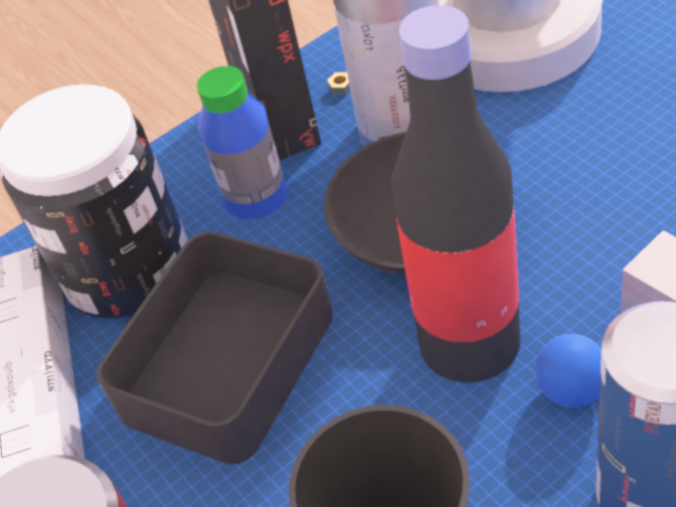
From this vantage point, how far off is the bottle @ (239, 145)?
26.9 inches, roughly.
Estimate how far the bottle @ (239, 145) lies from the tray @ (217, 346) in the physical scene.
I get 5.0 inches.
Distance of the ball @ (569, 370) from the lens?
About 22.5 inches.
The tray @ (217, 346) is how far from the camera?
26.1 inches, roughly.
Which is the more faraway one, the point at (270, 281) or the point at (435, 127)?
The point at (270, 281) is further away.
